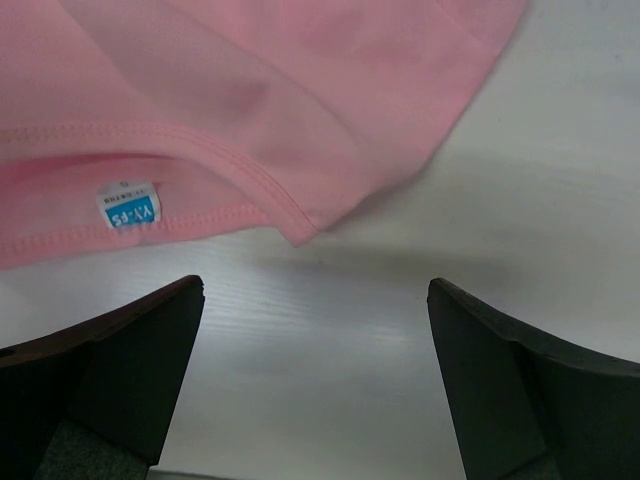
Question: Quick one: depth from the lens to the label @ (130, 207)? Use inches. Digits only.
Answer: 7.8

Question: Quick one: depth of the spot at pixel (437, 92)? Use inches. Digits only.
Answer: 7.3

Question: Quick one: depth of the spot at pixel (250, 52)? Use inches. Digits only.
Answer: 7.2

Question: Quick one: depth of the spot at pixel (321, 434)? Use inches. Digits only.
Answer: 8.7

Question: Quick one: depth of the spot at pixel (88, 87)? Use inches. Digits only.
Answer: 7.4

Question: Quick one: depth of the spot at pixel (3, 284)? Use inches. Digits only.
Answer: 8.1

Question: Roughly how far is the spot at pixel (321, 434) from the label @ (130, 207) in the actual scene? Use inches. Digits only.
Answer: 6.3

